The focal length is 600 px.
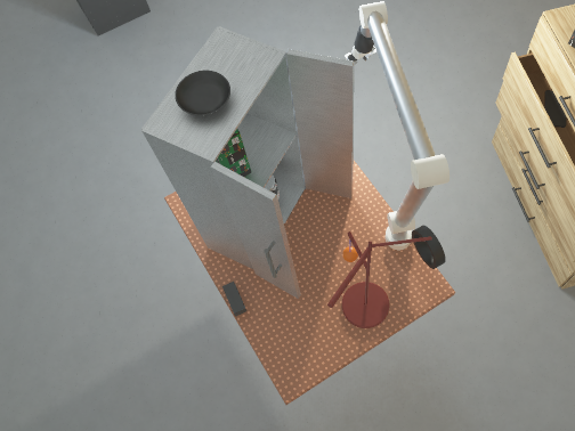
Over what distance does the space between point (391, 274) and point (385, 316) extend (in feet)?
0.428

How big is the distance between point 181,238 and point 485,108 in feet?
4.836

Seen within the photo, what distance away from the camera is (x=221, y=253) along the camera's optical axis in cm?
175.2

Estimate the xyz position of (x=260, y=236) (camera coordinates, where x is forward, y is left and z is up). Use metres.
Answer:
(1.376, 0.060, -0.048)

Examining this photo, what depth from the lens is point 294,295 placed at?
1667 mm

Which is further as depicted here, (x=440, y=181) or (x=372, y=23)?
(x=372, y=23)

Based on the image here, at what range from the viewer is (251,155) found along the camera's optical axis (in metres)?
1.534

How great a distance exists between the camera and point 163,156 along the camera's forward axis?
1292 millimetres

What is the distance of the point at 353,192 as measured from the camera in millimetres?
1784

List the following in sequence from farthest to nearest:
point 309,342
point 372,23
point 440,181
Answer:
point 309,342 → point 372,23 → point 440,181

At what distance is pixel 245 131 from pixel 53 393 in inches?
54.74

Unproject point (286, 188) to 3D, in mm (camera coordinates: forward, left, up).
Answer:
(1828, 1, 81)

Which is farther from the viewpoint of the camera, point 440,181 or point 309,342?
point 309,342

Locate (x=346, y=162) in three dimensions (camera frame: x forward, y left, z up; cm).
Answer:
(161.3, -16.0, 14.4)

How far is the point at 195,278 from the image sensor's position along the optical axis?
96.77 inches

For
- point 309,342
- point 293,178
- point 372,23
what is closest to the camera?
point 372,23

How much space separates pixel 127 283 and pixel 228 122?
1.445 metres

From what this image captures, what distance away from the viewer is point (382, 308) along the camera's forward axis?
64.10 inches

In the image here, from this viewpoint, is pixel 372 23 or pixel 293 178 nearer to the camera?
pixel 372 23

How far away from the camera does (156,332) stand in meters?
2.376

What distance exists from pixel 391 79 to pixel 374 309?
630 millimetres

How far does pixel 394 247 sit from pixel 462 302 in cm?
75.4

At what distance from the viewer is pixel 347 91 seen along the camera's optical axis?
4.377 ft
